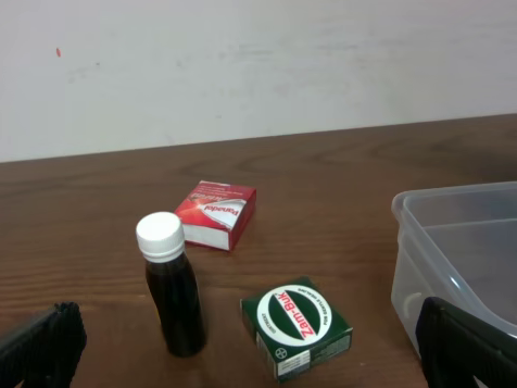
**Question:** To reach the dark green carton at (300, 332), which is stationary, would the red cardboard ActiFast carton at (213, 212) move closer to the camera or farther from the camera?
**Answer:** Closer

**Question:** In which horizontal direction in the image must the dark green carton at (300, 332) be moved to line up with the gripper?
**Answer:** Left

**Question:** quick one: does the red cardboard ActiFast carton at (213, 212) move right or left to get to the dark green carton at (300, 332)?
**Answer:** Right

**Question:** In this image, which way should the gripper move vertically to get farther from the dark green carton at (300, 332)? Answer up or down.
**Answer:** Up

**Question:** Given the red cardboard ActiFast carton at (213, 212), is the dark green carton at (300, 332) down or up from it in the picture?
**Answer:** Down

